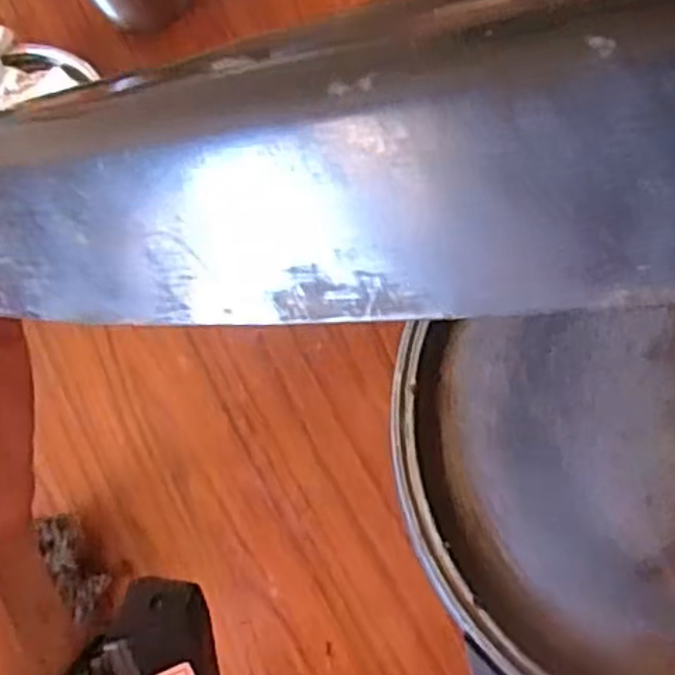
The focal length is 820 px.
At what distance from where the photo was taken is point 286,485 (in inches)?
21.20

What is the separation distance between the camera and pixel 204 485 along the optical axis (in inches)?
21.37

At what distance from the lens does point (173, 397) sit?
550 mm

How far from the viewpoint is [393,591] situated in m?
0.53

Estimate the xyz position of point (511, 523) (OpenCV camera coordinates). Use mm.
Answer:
(99, 105, 468)

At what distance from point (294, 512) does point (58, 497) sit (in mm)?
154

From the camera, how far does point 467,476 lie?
48.3 centimetres

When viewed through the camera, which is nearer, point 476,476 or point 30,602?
point 30,602

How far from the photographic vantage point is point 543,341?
0.48m

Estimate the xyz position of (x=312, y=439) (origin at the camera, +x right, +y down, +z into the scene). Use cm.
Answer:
(-1.6, 6.6, 54.0)

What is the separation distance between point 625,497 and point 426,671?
6.83 inches

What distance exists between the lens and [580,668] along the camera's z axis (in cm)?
43.0

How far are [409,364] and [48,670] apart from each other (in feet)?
0.86

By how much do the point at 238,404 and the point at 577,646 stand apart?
250mm

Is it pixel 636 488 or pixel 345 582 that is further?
pixel 345 582

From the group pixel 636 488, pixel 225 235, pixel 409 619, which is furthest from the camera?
pixel 409 619

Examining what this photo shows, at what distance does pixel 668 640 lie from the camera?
16.66 inches

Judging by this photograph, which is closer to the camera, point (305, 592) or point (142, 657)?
point (142, 657)

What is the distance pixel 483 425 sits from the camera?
1.598 ft

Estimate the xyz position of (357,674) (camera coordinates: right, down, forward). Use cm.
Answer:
(1.3, 21.0, 52.5)

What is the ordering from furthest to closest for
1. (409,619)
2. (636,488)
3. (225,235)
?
(409,619)
(636,488)
(225,235)

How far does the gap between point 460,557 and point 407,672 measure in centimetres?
10.3

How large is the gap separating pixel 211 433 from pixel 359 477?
0.330 ft
